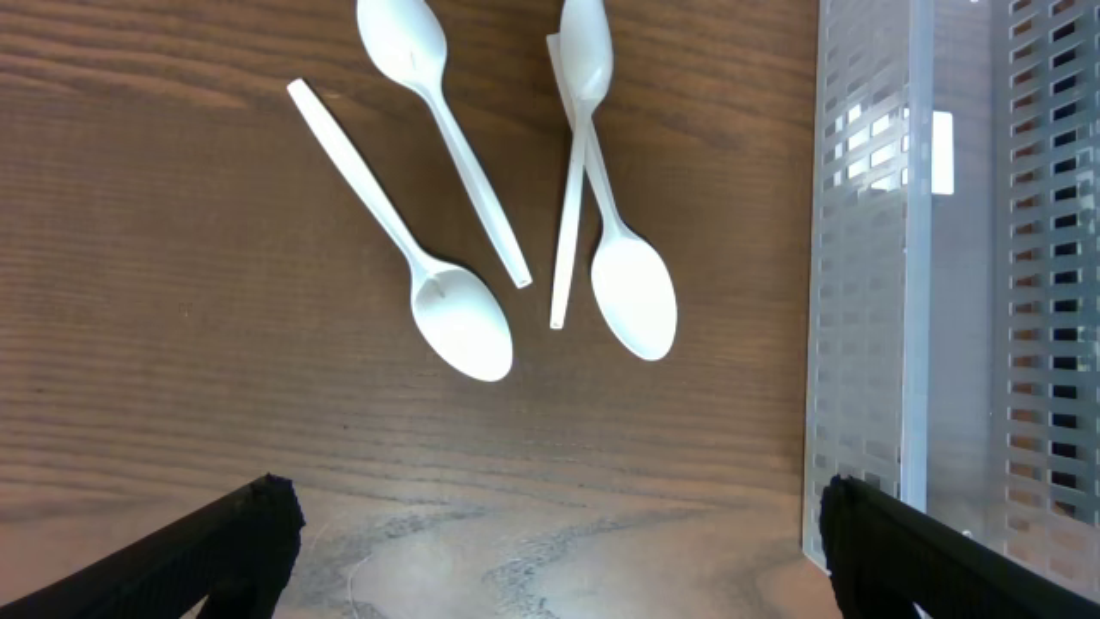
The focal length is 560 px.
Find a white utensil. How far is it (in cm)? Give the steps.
Pixel: (456, 310)
Endpoints: (287, 88), (503, 375)
Size in the image = √((503 - 287)² + (375 - 88)²) = 359 px
Physical size ≈ 16.9 cm
Distance from the camera = focal length · physical size / size in the image = 560 · 16.9 / 359 = 26.4 cm
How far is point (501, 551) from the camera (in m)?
0.26
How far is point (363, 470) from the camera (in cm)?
25.6
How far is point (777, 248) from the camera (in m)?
0.28
